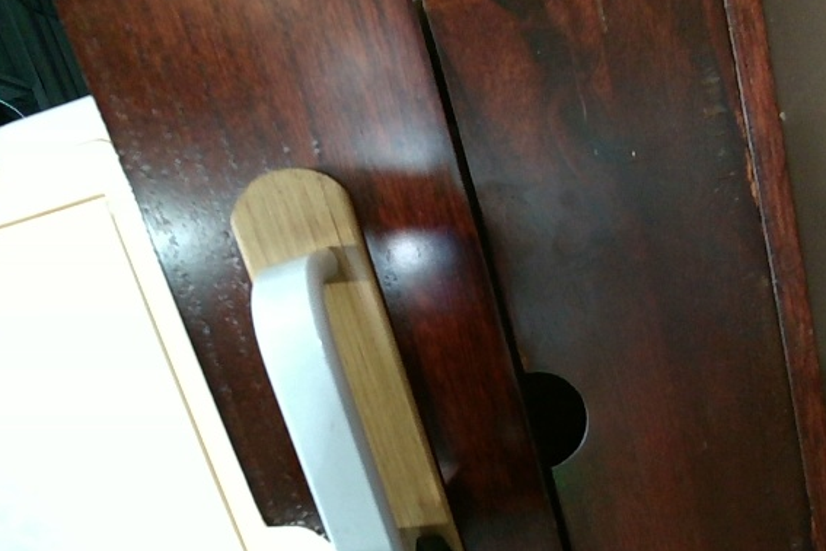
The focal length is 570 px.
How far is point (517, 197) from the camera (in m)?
0.208
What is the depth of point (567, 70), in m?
0.197
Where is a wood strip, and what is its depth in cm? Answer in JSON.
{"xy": [596, 105], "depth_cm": 19.9}
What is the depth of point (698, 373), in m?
0.220
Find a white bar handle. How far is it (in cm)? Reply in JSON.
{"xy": [287, 305], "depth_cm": 11.3}
